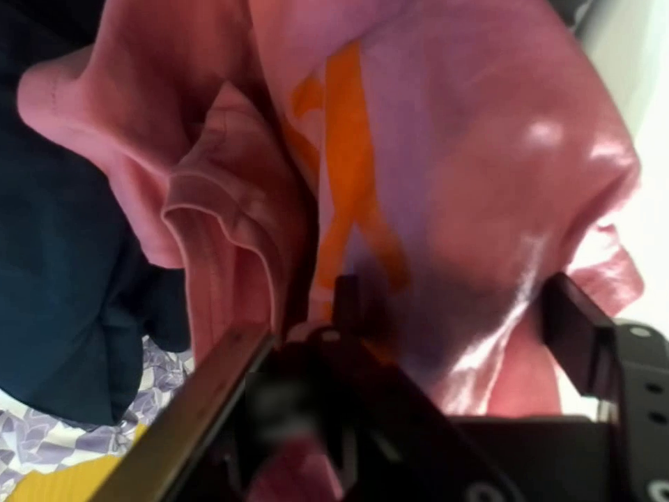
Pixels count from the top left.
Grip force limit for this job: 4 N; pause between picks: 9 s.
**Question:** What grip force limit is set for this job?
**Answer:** The grip force limit is 4 N.

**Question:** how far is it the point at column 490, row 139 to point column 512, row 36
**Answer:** Best guess: 2.9 cm.

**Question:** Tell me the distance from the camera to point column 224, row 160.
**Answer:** 18.8 cm or so.

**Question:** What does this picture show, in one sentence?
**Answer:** It shows a close-up of crumpled pink clothing with an orange and purple design, seen past a black gripper.

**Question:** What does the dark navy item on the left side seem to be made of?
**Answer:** It seems to be made of soft fabric.

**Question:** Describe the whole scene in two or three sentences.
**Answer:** A pink garment with an orange and purple design fills the middle of the view, with black gripper parts in front of it at the bottom and right. Dark navy fabric lies on the left. A patterned purple, grey and white surface and a patch of yellow show at the lower left.

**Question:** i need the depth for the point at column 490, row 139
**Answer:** Its depth is about 13.4 cm.

